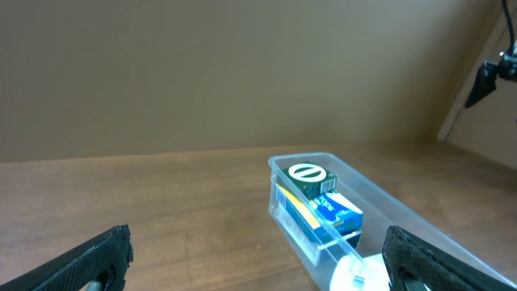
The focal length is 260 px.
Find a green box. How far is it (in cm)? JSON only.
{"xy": [313, 179], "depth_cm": 38.0}
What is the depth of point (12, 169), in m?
0.492
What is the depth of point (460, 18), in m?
0.776
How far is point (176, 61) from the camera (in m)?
0.541
